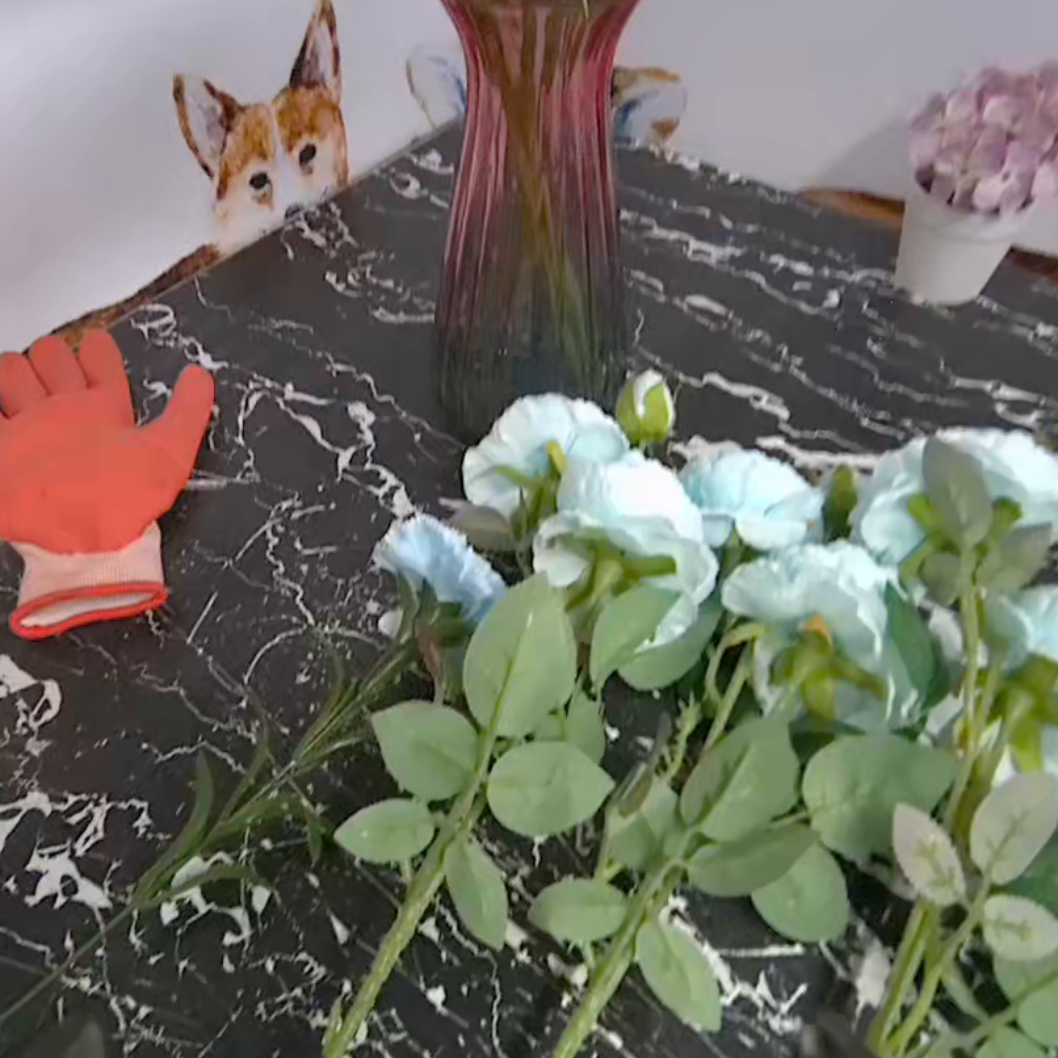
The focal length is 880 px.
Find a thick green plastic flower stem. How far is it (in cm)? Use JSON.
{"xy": [658, 881], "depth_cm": 27.9}
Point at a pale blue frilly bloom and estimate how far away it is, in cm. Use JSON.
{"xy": [624, 503], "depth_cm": 33.3}
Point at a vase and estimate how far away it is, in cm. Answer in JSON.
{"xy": [956, 246], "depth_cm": 50.3}
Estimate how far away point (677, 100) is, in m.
0.697
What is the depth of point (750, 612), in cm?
34.3
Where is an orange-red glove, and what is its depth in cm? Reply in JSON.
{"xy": [80, 481], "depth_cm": 42.8}
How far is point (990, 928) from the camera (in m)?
0.273
